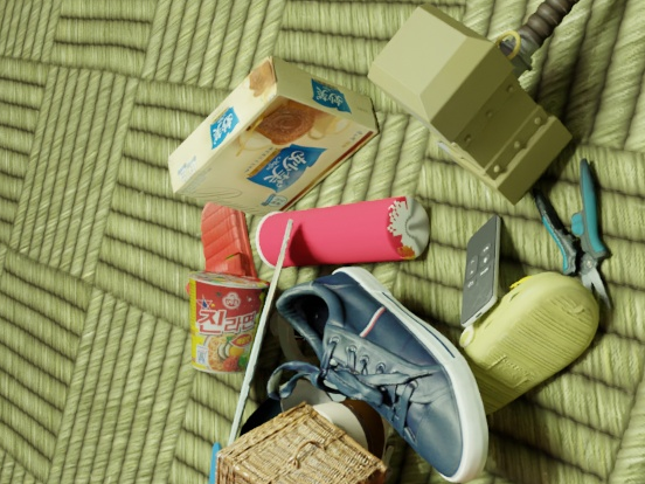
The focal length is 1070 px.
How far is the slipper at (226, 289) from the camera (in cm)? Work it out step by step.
Edges: (241, 211), (209, 372)
Real size across the line of sight ≈ 21.1 cm
Size in pixels = √((241 − 209)² + (372 − 211)²) = 164 px
Depth = focal length × real size ÷ size in pixels = 1070 × 21.1 ÷ 164 = 137.7 cm
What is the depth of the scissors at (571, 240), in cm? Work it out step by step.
Edges: (583, 158), (608, 305)
Real size across the line of sight ≈ 13.9 cm
Size in pixels = √((608 − 583)² + (305 − 158)²) = 149 px
Depth = focal length × real size ÷ size in pixels = 1070 × 13.9 ÷ 149 = 99.8 cm
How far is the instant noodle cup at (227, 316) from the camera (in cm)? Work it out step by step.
Edges: (225, 273), (225, 373)
Real size across the line of sight ≈ 11.9 cm
Size in pixels = 373 − 273 = 100 px
Depth = focal length × real size ÷ size in pixels = 1070 × 11.9 ÷ 100 = 127.3 cm
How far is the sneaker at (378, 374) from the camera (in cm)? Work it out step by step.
Edges: (277, 309), (485, 415)
Real size across the line of sight ≈ 22.0 cm
Size in pixels = √((485 − 277)² + (415 − 309)²) = 233 px
Depth = focal length × real size ÷ size in pixels = 1070 × 22.0 ÷ 233 = 101.0 cm
